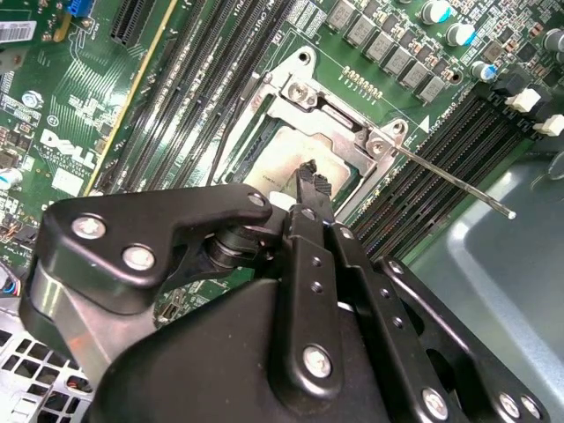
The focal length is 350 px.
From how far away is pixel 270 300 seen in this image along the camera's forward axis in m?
0.083

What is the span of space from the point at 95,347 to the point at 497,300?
160 mm

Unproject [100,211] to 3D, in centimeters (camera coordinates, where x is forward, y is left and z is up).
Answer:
(7.5, 3.9, 0.0)

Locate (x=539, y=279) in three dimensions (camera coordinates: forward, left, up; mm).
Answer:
(145, -109, -30)

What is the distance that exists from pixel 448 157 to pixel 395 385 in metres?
0.134

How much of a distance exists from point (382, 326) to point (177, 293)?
6.16 inches

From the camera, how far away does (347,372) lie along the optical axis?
7.3cm

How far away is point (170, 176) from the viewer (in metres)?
0.174

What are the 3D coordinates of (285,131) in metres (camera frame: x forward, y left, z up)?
(0.160, -0.002, 0.036)

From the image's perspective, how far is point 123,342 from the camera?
63mm

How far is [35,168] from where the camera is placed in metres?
0.173

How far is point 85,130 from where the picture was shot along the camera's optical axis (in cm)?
16.5

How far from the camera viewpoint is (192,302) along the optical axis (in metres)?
0.219

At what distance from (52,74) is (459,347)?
0.188 metres

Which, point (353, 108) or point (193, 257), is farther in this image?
point (353, 108)

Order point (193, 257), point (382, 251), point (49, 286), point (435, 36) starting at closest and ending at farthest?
point (49, 286) < point (193, 257) < point (435, 36) < point (382, 251)

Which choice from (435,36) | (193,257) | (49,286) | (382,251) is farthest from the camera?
(382,251)

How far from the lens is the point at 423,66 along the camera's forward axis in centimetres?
14.8

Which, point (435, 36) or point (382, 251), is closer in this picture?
point (435, 36)

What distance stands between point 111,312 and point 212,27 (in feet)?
0.401

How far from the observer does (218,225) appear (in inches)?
3.92

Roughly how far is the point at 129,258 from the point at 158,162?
0.112m
